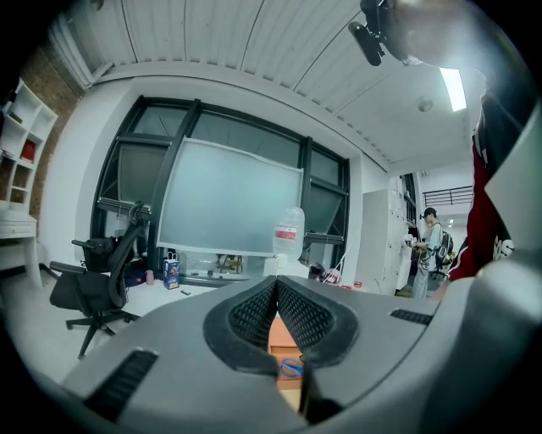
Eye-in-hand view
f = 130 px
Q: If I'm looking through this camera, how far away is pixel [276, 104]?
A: about 1.3 metres
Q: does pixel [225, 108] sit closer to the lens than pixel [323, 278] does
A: yes
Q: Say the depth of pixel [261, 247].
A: about 1.5 metres
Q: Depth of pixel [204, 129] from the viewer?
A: about 1.4 metres
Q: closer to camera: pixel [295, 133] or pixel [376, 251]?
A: pixel [376, 251]
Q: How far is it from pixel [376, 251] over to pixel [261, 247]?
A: about 1.6 metres
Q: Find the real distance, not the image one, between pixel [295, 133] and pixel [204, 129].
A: about 1.3 metres
